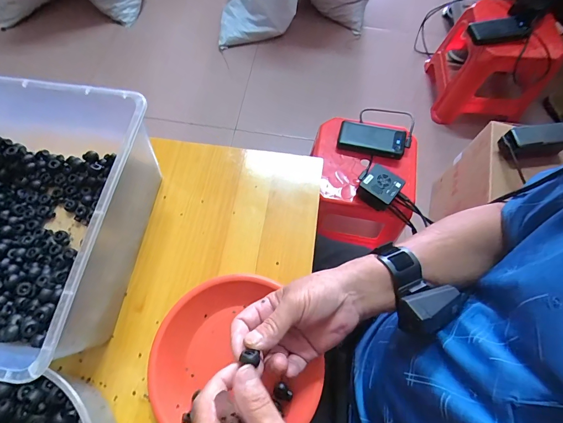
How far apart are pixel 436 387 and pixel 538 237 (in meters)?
0.162

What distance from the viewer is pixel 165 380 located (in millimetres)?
368

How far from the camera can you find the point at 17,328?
338 millimetres

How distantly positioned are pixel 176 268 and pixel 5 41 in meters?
1.377

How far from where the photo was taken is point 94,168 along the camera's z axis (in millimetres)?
460

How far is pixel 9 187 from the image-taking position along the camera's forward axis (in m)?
0.448

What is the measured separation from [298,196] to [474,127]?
31.96 inches

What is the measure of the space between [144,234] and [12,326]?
0.170 metres

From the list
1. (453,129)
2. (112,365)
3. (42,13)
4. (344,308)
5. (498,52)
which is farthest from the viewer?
(42,13)

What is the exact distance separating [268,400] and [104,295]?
24.1 centimetres

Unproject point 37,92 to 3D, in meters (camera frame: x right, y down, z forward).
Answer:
(-0.287, -0.140, 0.376)

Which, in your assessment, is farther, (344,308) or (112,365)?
(112,365)

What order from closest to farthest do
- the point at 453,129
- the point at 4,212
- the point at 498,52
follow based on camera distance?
the point at 4,212
the point at 498,52
the point at 453,129

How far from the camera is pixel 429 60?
45.19 inches

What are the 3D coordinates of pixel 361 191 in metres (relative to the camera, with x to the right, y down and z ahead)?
(0.173, -0.043, 0.690)

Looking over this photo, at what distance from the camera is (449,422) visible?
0.837 ft

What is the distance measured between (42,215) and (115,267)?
147mm

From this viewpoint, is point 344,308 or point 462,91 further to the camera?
point 462,91

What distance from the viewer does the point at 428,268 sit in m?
0.348

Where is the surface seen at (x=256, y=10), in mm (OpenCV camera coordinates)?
(-86, -686, 1096)

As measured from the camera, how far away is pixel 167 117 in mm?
1521

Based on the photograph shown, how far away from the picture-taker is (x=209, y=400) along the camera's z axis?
24.9 cm

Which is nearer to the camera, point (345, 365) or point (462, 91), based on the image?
point (345, 365)
